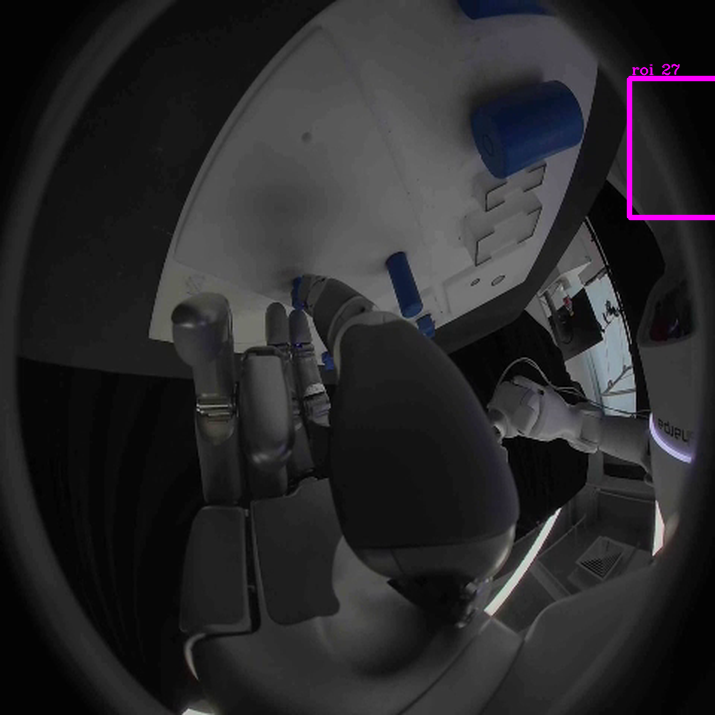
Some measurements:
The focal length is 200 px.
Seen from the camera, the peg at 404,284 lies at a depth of 0.128 metres.
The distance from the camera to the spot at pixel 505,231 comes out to 0.125 metres.
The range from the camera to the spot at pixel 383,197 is 0.090 metres.
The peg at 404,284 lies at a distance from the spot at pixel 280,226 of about 0.082 metres.
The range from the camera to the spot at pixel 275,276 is 0.114 metres.
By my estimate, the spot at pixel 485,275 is 0.206 metres from the camera.
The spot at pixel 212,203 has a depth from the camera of 0.061 metres.
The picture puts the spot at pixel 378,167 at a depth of 0.075 metres.
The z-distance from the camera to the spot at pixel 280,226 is 0.086 metres.
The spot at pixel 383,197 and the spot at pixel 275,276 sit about 0.073 metres from each other.
